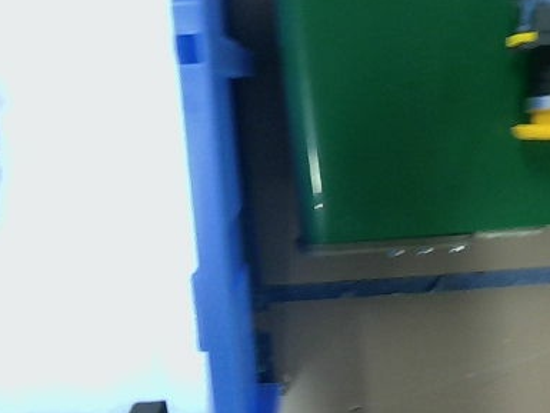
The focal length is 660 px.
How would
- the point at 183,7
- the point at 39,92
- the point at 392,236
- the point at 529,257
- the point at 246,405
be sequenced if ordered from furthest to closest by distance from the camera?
the point at 529,257
the point at 39,92
the point at 392,236
the point at 246,405
the point at 183,7

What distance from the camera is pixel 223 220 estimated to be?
24.2 cm

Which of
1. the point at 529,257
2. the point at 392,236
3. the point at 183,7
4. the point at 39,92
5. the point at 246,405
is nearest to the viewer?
the point at 183,7

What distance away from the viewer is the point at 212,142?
0.752ft

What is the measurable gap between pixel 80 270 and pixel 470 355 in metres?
0.220

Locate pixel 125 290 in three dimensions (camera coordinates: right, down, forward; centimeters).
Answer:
(-7.7, 4.3, 35.0)

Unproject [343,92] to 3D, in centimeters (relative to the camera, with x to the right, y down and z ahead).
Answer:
(3.0, -5.0, 28.6)

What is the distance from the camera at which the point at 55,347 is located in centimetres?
35.9

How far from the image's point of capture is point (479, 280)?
370mm

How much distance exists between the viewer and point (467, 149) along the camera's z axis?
11.26 inches

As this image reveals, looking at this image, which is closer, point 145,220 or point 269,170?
point 145,220

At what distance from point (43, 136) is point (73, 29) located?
5.6 centimetres

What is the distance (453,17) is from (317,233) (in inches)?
4.38

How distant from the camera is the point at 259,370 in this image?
0.387 meters

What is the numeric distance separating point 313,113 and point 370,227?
5.7 centimetres

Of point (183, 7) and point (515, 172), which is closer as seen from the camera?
point (183, 7)

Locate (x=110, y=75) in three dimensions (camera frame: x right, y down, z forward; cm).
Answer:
(-8.1, -6.5, 33.2)

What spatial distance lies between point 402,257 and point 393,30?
140 mm

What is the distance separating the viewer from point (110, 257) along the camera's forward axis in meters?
0.348

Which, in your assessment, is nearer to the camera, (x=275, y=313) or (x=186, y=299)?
(x=186, y=299)

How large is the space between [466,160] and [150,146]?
0.155m

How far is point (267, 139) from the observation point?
36.4cm

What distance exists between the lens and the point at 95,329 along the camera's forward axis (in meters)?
0.355
